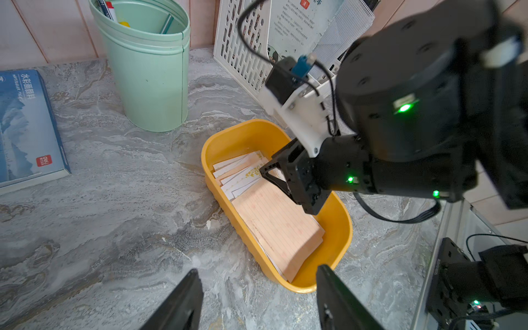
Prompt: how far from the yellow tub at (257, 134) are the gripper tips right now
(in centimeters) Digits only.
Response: 25.9

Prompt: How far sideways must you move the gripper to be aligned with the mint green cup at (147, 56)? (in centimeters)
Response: 13.1 left

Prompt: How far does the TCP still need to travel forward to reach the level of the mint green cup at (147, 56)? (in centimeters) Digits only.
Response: 18.8

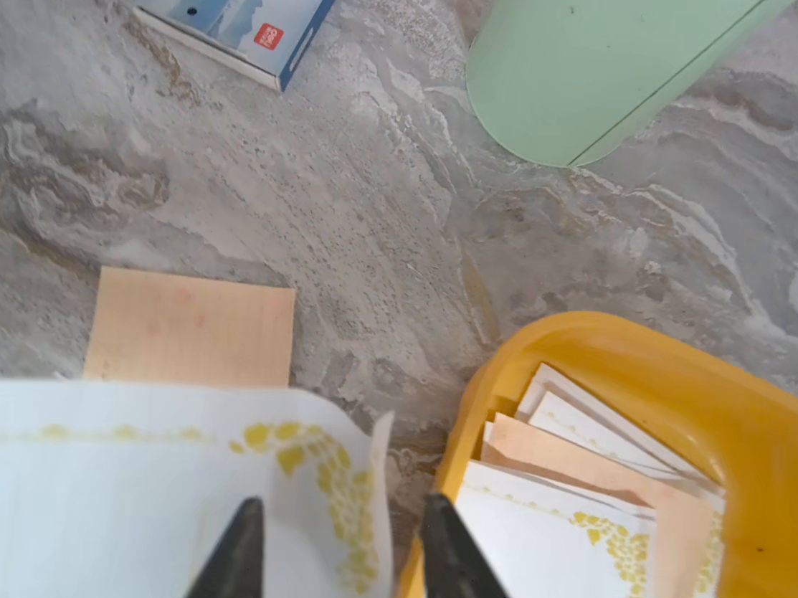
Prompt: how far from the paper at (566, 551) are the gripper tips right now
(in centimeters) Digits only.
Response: 18.4

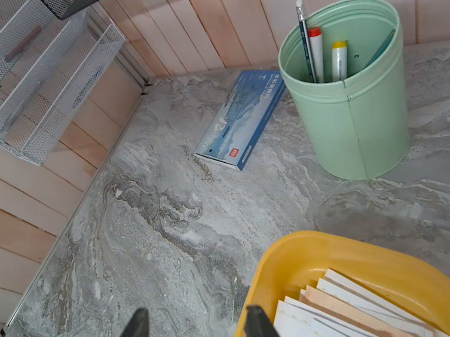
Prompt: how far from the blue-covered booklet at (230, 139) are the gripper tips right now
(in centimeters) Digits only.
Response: 41.1

